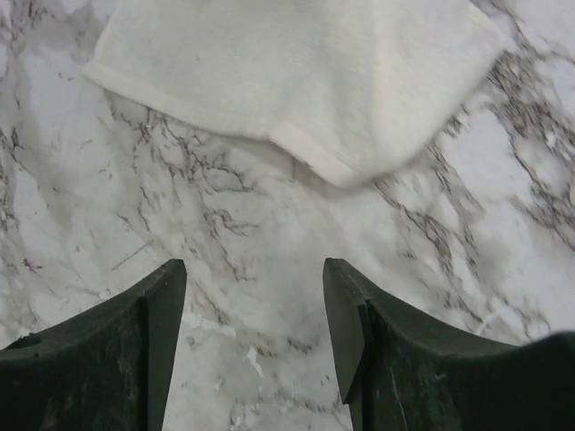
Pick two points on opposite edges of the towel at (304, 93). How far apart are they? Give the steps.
True size ~ 22.5 cm
Edge pixels: (119, 93), (467, 93)
Size in the image = 467 - 119 = 348 px
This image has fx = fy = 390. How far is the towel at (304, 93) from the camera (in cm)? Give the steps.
Distance = focal length * true size / size in the image = 390 * 22.5 / 348 = 25.2 cm
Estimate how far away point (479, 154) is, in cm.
23.7
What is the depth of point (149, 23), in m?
0.268
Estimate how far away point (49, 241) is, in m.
0.252
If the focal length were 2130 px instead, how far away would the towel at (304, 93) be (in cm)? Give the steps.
Distance = focal length * true size / size in the image = 2130 * 22.5 / 348 = 137.7 cm
